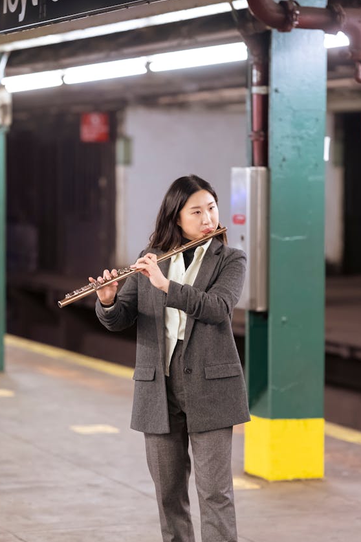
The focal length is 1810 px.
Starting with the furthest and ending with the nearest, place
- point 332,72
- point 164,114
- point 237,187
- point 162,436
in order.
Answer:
point 164,114
point 332,72
point 237,187
point 162,436

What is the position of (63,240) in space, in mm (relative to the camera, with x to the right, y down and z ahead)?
(-2630, -685, 40787)

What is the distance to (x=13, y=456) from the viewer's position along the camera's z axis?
12.3 m

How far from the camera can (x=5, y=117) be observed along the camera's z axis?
17682 mm

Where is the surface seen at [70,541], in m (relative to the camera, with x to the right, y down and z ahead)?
(-0.55, 1.36, 9.09)

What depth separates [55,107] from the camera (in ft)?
123

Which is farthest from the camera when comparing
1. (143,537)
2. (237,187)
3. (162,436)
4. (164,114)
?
(164,114)

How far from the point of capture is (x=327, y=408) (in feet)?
73.5

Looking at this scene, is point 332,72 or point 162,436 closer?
point 162,436

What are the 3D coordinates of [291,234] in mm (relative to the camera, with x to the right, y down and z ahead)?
(683, -227, 11149)

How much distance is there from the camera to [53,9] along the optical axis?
26.6 feet

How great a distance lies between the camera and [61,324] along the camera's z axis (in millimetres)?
37713

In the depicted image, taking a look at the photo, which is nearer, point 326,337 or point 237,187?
point 237,187

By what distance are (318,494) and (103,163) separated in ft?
88.0

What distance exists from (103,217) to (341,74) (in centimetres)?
1362

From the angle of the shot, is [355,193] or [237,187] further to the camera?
[355,193]

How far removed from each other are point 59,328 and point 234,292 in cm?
3093

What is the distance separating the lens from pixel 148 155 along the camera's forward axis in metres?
36.0

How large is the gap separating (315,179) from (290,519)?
2.34 m

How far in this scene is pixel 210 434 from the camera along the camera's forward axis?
7064mm

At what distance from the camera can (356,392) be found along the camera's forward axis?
992 inches

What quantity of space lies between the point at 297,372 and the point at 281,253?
75cm

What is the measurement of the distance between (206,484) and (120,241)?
29167mm
